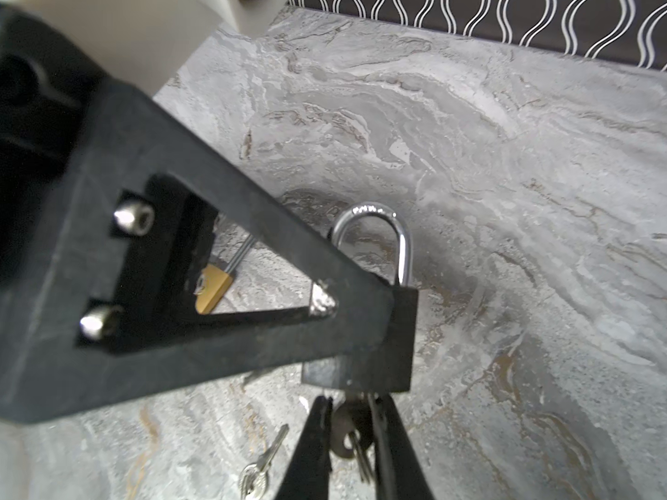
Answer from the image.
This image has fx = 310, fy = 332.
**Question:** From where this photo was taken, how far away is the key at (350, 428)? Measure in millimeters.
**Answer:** 81 millimeters

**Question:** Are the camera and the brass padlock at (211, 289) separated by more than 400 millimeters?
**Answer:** No

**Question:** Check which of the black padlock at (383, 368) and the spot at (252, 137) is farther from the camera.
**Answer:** The spot at (252, 137)

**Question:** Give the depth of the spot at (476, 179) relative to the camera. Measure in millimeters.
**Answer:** 293 millimeters

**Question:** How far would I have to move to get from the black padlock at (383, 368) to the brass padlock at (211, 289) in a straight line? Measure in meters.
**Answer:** 0.224 meters

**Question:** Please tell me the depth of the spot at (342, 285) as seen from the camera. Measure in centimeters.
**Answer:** 8.0 centimeters

